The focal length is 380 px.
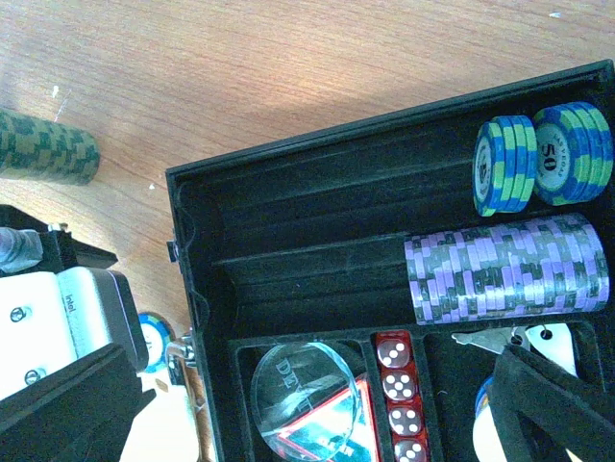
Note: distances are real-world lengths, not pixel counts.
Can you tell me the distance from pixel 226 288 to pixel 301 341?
5.3cm

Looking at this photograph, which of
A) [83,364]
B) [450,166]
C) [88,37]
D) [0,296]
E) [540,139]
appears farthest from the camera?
[88,37]

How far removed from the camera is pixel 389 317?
0.182 m

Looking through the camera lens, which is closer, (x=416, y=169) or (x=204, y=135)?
(x=416, y=169)

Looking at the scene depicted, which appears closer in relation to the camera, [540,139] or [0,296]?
[0,296]

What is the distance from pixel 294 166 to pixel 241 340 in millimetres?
95

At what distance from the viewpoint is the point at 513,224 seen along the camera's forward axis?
0.156 metres

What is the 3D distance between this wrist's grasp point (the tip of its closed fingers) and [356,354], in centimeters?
10.3

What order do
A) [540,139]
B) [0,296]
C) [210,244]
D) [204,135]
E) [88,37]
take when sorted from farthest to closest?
[88,37] > [204,135] > [210,244] > [540,139] > [0,296]

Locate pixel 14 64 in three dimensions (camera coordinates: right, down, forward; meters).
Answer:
(-0.215, -0.122, 0.274)

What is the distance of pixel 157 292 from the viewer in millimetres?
247

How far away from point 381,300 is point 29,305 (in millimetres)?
146

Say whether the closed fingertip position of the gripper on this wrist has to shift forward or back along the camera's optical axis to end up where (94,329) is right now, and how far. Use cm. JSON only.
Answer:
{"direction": "forward", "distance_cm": 2.8}

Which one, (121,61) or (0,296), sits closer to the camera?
(0,296)

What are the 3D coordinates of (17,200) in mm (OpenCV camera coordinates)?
(-219, -22, 281)

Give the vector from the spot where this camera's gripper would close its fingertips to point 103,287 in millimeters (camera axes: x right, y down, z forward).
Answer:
(-72, -14, 35)

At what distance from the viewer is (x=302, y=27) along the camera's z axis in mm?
208

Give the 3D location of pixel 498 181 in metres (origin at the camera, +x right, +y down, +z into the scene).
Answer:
(0.074, -0.019, 0.146)

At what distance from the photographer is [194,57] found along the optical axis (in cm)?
22.9

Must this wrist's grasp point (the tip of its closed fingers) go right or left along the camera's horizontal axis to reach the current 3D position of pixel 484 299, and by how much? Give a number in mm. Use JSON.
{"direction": "right", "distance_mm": 69}

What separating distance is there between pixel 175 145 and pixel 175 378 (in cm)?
14.5

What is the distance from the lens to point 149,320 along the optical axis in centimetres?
24.8

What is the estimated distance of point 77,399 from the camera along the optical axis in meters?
0.071

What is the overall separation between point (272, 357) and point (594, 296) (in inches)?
5.84

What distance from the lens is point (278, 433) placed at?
0.200m

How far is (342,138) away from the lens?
173 millimetres

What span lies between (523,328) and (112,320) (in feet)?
0.577
